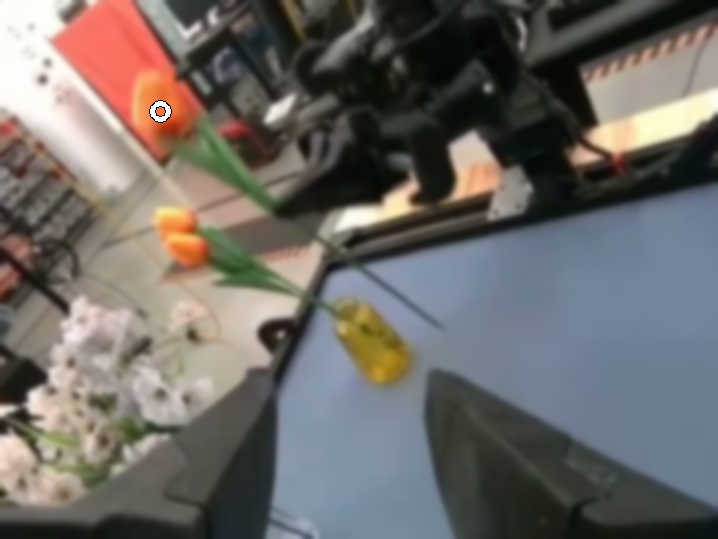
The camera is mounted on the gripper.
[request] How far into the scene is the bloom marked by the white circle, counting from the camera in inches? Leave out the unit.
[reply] 13.8
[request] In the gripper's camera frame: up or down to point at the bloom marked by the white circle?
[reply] up
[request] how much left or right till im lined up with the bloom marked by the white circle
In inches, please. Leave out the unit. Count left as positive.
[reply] +4.0
